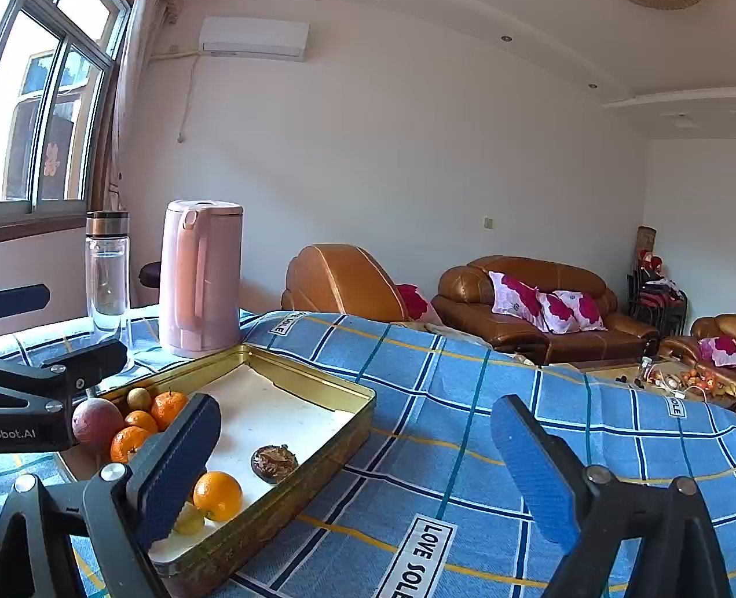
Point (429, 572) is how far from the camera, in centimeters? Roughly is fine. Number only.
19
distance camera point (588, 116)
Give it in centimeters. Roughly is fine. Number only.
291
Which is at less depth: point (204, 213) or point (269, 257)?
point (204, 213)
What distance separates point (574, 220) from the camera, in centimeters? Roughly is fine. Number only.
310
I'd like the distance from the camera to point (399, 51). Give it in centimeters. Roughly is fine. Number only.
233
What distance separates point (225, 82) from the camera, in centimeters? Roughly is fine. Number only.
208
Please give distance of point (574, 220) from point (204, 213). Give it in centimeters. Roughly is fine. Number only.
361
